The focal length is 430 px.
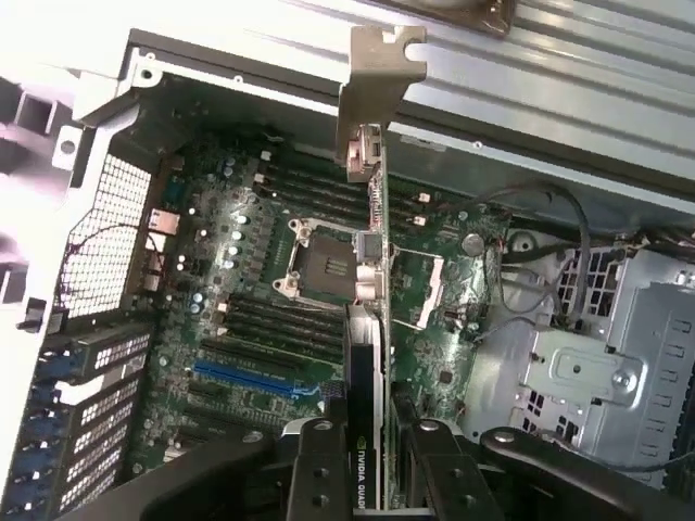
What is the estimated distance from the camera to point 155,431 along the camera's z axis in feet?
1.252

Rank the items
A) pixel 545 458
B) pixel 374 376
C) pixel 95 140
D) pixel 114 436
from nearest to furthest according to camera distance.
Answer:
pixel 545 458
pixel 374 376
pixel 95 140
pixel 114 436

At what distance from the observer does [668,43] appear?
407 mm

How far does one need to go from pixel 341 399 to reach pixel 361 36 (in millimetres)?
106

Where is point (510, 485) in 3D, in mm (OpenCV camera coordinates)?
(37, 50, 95)

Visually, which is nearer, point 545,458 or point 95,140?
point 545,458

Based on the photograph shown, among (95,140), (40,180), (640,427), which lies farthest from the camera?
(40,180)

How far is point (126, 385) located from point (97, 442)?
0.149ft

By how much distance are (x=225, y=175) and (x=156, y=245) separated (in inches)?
3.34

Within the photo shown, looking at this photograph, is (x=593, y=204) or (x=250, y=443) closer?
(x=250, y=443)

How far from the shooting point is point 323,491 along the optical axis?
0.078 metres

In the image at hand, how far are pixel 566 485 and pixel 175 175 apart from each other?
1.213ft

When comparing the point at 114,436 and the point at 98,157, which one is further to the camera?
the point at 114,436

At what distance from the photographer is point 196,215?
1.246 feet

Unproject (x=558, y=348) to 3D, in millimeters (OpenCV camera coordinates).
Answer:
(154, 60, 308)

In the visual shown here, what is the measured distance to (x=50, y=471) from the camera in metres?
0.273

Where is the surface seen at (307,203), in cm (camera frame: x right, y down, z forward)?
(-3.4, -5.6, 38.2)

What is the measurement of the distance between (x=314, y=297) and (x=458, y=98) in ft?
0.755

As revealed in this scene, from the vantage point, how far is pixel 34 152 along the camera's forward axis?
0.394 m

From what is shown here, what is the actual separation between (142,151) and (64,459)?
215mm

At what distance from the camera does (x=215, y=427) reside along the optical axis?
0.382 metres

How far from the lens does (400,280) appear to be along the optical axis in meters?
0.385

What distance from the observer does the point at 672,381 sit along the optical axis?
316 millimetres
